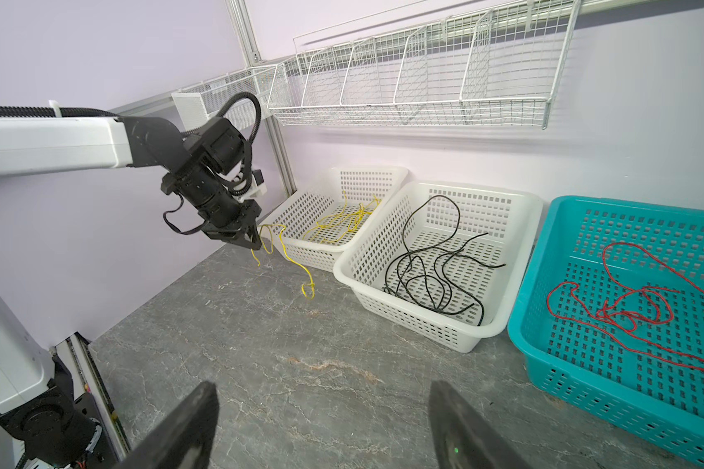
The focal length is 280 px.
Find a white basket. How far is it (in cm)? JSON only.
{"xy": [501, 212], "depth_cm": 56.7}
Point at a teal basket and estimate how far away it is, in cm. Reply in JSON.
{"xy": [641, 403], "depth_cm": 25.4}
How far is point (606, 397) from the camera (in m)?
0.29
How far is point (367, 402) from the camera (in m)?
0.41
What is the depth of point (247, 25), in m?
0.79
